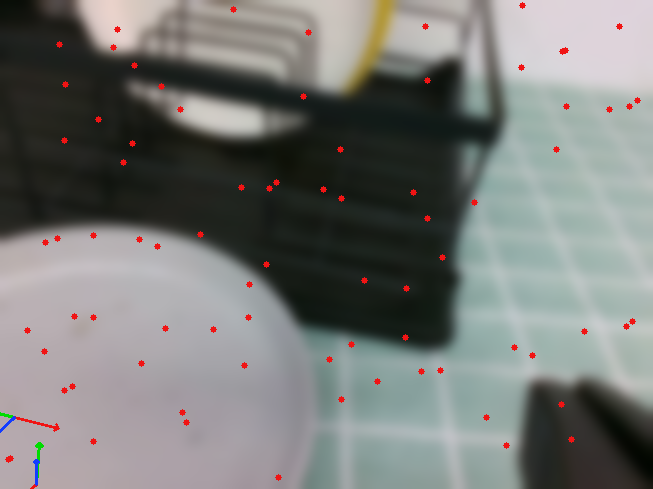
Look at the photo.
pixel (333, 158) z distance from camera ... 16.5 inches
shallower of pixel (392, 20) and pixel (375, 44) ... Pixel (375, 44)
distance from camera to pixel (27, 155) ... 15.3 inches
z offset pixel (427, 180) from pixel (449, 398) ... 4.8 inches
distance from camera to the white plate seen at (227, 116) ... 17.0 inches
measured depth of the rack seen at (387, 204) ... 15.6 inches
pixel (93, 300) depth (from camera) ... 12.0 inches
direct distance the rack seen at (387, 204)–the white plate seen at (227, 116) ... 5.2 inches
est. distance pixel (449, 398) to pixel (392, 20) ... 13.5 inches
